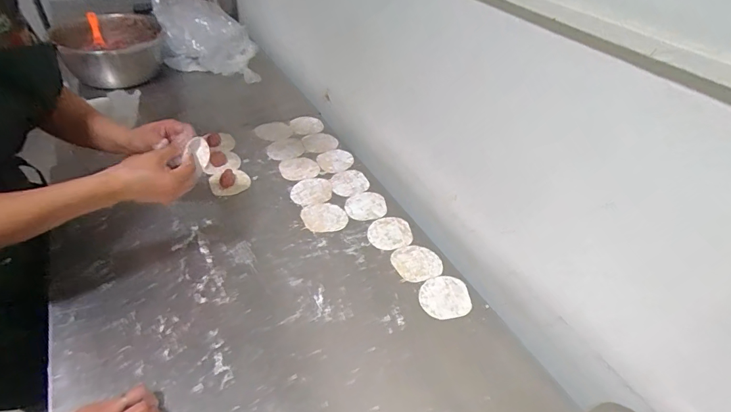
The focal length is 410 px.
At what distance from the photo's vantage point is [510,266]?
68.5 centimetres

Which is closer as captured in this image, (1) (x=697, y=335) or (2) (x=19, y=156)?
(1) (x=697, y=335)

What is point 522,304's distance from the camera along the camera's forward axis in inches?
26.25

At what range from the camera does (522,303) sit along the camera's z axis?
0.667m

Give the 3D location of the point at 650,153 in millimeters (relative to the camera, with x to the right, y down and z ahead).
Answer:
(407, -76, 590)

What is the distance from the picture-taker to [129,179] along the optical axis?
558mm

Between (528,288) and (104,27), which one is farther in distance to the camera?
(104,27)

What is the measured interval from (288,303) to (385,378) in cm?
18.7

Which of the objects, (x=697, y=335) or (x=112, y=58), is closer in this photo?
(x=697, y=335)

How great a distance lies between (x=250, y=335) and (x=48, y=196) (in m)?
0.318

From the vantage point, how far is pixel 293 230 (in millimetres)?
766

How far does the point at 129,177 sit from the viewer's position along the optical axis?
558 millimetres

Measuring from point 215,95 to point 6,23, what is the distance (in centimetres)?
59.2

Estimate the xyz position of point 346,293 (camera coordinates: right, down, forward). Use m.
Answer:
(-0.031, 0.142, 0.669)

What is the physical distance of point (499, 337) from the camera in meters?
0.614

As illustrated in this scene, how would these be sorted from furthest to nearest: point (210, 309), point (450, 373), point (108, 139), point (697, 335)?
point (108, 139) → point (210, 309) → point (450, 373) → point (697, 335)

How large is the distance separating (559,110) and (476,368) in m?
0.415

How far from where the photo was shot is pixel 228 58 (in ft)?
4.007

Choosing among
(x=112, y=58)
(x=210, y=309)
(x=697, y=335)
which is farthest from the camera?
(x=112, y=58)

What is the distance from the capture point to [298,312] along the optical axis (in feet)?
2.089

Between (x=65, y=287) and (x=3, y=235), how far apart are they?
16.5 centimetres

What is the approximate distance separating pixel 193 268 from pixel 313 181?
0.985 feet

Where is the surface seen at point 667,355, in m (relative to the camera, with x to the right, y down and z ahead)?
(0.371, 0.183, 0.507)
